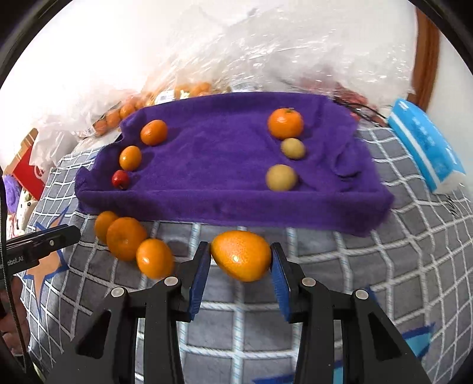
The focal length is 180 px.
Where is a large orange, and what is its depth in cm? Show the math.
Position in the image: (241, 255)
Edge pixels: (235, 279), (245, 230)
Apparent size = √((245 − 235)² + (279 − 230)²) = 50 px
Physical size ≈ 3.0 cm
Depth = focal length × physical size ÷ apparent size = 180 × 3.0 ÷ 50 = 10.8 cm
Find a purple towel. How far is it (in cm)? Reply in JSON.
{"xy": [212, 165], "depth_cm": 20.3}
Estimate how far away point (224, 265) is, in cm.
10.3
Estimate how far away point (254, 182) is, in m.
0.182
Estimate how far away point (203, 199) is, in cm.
14.0
